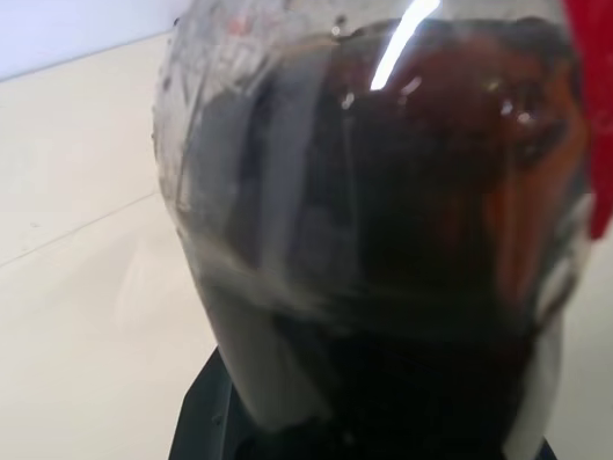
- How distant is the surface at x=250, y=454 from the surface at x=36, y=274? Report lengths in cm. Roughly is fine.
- around 18 cm
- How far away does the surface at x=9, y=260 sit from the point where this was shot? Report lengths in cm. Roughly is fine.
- around 21 cm
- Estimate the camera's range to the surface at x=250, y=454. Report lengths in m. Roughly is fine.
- around 0.06 m
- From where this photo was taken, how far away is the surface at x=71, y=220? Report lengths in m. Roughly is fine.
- around 0.23 m
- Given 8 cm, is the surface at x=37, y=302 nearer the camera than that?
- no
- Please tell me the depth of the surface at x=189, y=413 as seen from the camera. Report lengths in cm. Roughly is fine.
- around 7 cm
